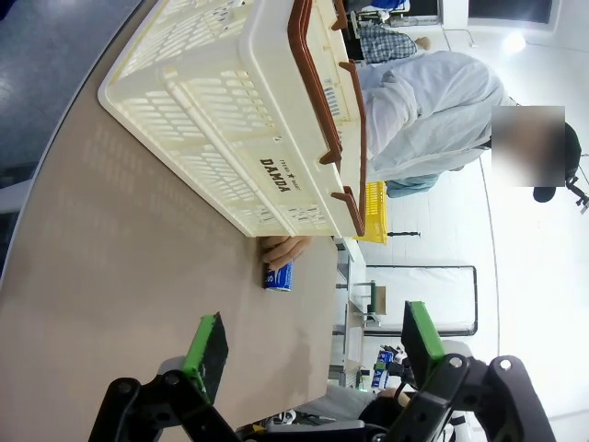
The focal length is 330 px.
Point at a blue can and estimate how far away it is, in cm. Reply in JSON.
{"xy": [279, 280], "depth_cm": 64.1}
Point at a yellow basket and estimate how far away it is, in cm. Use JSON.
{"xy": [377, 226], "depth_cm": 151.9}
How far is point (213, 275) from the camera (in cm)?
48.3
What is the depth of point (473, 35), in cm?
447.6
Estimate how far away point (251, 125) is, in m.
0.299
